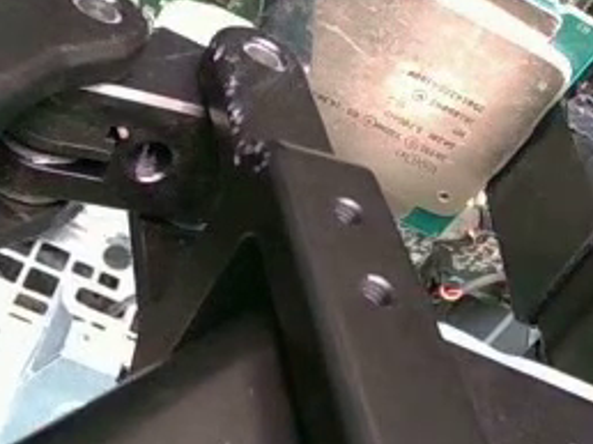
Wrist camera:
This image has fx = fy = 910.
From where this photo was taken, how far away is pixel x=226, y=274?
9.6 cm
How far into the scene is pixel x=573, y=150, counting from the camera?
13.3 cm
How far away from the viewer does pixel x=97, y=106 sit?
10.7 cm
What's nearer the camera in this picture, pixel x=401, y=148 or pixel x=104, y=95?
pixel x=104, y=95
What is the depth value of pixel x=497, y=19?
13.5 cm
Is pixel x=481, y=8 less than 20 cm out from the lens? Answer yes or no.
yes
